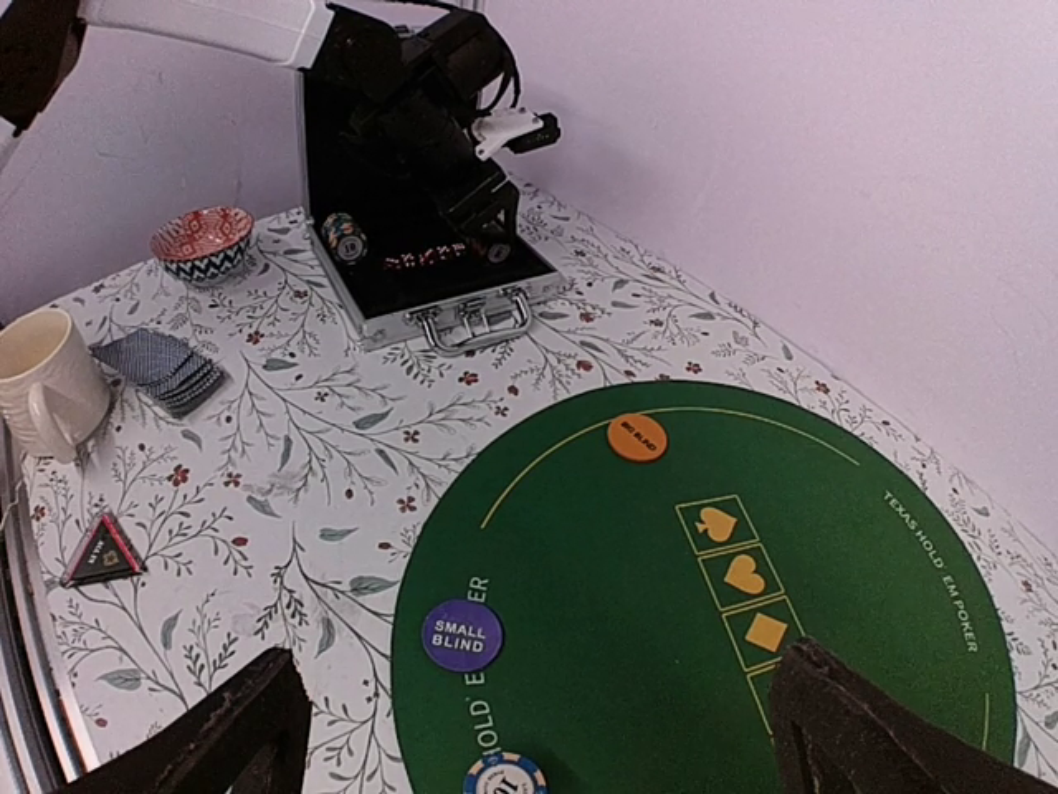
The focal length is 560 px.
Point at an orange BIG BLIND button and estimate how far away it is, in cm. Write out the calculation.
Pixel: (637, 437)
Endpoints: (607, 438), (667, 438)
Size in pixels = 667 - 607 = 60 px
Physical size ~ 5.0 cm
Distance from the camera = focal length * physical size / size in pixels = 560 * 5.0 / 60 = 46.7 cm
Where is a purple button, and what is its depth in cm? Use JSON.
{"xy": [460, 629], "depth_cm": 31.1}
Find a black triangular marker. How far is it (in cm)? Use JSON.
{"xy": [104, 554], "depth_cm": 29.8}
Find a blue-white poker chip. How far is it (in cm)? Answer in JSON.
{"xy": [501, 773], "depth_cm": 23.0}
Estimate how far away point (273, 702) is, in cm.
8.3
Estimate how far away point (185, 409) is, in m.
0.404
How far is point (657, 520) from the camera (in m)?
0.388
